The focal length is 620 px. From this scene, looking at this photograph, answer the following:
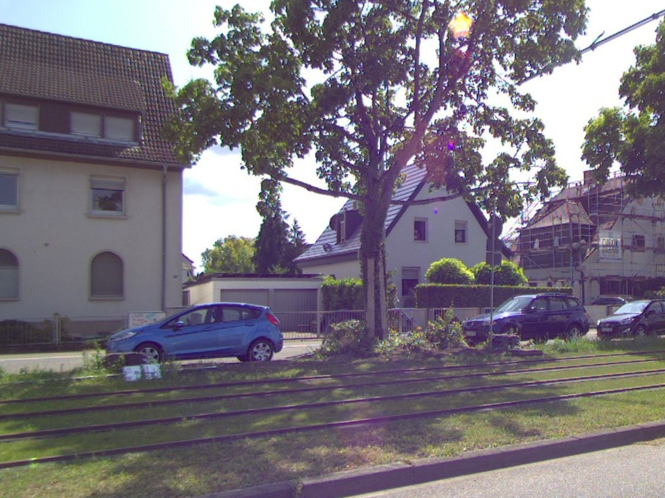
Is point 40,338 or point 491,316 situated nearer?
point 491,316

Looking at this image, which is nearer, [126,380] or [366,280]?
[126,380]

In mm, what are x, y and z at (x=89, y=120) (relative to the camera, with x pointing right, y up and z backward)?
(-9173, 4719, -25497)

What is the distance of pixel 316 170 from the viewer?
20.1 m

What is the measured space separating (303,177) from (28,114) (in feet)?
45.3

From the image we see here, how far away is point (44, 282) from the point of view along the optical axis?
2369 cm

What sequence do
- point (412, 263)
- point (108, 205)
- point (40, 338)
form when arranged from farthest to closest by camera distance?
point (412, 263) > point (108, 205) > point (40, 338)

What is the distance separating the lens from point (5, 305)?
23.2m

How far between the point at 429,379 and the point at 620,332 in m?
11.1

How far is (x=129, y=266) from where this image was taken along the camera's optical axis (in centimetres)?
2483

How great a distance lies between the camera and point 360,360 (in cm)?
1367

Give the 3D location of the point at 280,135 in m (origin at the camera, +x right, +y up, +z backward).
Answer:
(-1.21, 2.65, -15.44)

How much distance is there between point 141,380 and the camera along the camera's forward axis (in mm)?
11683

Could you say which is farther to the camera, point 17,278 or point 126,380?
point 17,278

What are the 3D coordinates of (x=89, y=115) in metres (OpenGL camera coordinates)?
(-9.19, 4.89, -25.50)

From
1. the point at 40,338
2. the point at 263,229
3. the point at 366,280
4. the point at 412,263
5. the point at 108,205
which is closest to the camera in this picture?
the point at 366,280

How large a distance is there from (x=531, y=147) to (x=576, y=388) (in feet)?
35.5

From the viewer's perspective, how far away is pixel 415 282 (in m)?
26.5

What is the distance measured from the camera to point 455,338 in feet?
54.7

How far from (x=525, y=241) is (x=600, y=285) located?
6.87 m

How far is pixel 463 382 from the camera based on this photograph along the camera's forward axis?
10.1 m

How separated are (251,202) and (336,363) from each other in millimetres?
7348

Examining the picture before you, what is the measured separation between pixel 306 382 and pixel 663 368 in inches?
278
